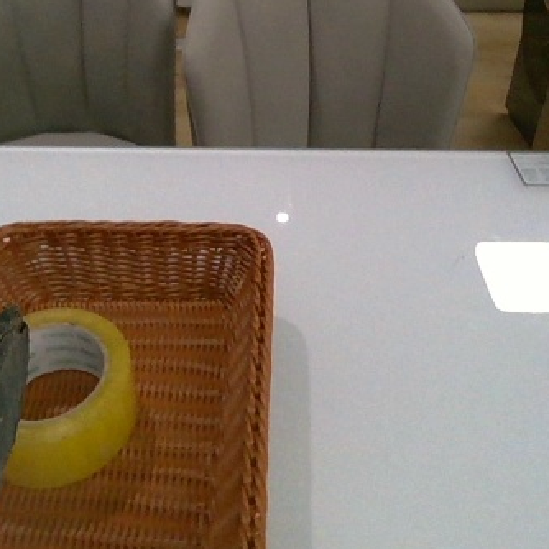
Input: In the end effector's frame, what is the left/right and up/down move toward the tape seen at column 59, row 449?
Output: The gripper should go 4.8 in to the left and 10.5 in down.
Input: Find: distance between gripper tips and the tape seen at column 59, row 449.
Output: Estimated at 13.7 in.
